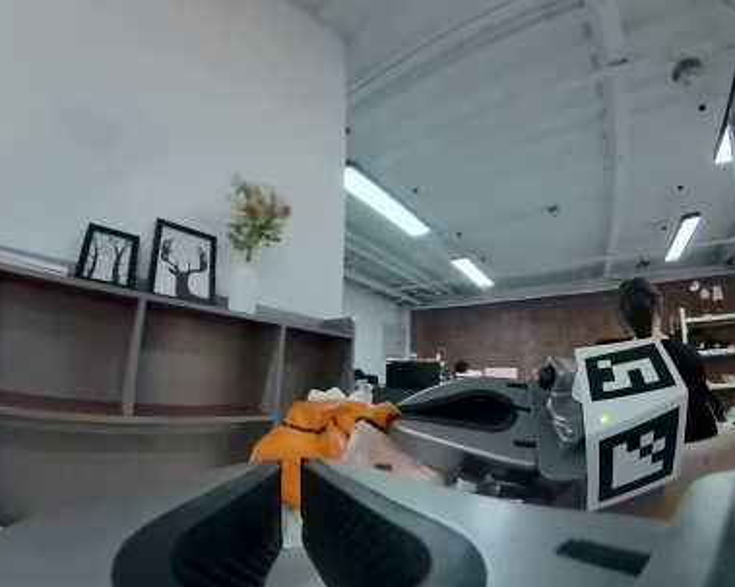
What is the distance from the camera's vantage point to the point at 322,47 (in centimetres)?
123.7

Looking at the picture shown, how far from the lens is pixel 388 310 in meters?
4.614

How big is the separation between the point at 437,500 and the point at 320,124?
127.4 centimetres

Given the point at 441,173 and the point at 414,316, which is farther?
the point at 414,316

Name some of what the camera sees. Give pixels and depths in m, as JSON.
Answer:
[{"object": "pack", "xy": [328, 427], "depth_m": 0.190}]

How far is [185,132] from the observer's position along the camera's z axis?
2.076 ft

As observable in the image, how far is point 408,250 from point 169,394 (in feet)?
11.608

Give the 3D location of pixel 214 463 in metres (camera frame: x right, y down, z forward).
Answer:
(-0.344, 0.406, 0.556)

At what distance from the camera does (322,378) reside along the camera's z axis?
855 mm

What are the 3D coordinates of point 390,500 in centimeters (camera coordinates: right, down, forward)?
(0.9, 5.8, 7.3)

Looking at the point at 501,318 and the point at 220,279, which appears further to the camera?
the point at 501,318

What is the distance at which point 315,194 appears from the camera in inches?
39.13

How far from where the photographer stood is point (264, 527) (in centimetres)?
8.1

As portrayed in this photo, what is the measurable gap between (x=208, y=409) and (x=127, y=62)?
3.105 ft

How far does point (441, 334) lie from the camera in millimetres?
4720

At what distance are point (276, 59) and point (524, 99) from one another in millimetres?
1722

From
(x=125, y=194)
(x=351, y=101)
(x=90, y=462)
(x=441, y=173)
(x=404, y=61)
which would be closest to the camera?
(x=90, y=462)

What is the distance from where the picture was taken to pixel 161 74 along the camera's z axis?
0.588 m
